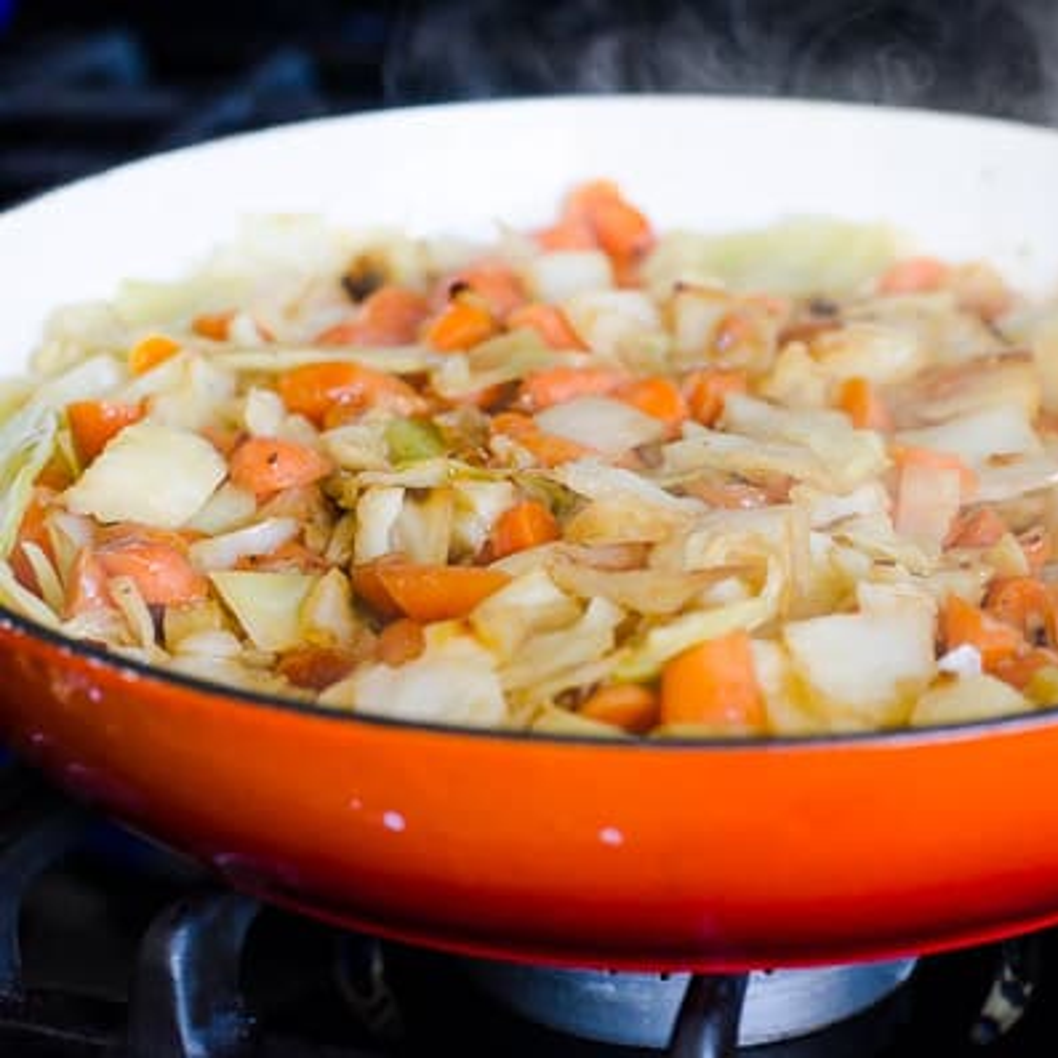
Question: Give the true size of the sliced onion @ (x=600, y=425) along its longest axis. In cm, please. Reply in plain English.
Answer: The maximum extent of the sliced onion @ (x=600, y=425) is roughly 2.6 cm.

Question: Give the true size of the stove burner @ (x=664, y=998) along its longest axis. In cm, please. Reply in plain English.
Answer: The maximum extent of the stove burner @ (x=664, y=998) is roughly 7.4 cm.

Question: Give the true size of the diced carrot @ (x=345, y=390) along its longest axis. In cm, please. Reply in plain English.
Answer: The maximum extent of the diced carrot @ (x=345, y=390) is roughly 3.0 cm.

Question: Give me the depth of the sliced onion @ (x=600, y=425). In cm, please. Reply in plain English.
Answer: From the lens, the sliced onion @ (x=600, y=425) is about 56.7 cm away.

